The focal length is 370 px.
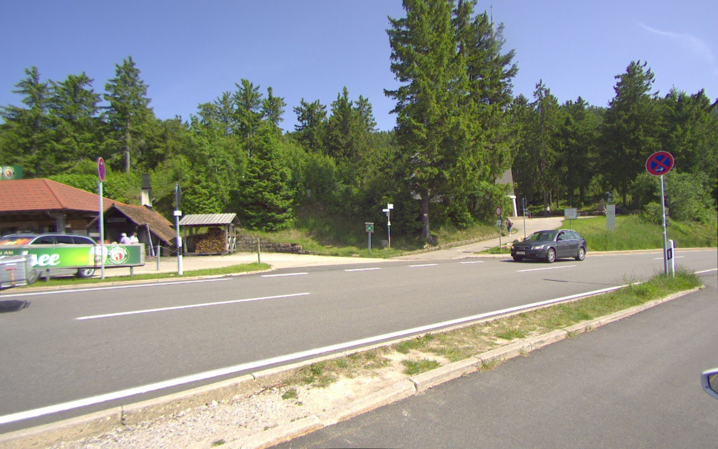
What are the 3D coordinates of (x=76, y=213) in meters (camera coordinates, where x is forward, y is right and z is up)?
(25.03, -19.42, 0.87)

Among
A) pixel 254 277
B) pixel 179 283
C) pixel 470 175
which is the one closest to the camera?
pixel 179 283

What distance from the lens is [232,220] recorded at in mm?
27838

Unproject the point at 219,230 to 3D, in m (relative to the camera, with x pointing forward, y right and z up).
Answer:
(25.91, -10.01, -0.20)

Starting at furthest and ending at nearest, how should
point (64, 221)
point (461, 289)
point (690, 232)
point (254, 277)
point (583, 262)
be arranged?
point (690, 232), point (64, 221), point (583, 262), point (254, 277), point (461, 289)

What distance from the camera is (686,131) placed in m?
48.7

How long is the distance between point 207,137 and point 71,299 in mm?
27701

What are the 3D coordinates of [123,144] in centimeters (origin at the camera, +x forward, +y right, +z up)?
(5680, -3681, 1222)

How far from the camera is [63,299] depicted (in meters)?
6.91

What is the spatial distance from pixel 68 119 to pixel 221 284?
6113cm

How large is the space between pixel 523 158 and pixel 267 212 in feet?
168

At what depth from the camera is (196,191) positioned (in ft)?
96.4

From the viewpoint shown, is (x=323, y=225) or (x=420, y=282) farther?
(x=323, y=225)

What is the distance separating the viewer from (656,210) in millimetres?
39126

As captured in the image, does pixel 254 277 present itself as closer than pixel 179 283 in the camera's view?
No

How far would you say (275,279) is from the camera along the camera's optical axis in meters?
9.68

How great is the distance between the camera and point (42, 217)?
25482 millimetres

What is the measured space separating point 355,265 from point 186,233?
66.2 feet

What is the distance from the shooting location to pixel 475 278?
1011cm

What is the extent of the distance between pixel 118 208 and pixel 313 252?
534 inches

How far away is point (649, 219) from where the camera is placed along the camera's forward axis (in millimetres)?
39028

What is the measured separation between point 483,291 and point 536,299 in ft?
3.95

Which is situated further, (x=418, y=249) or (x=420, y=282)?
(x=418, y=249)
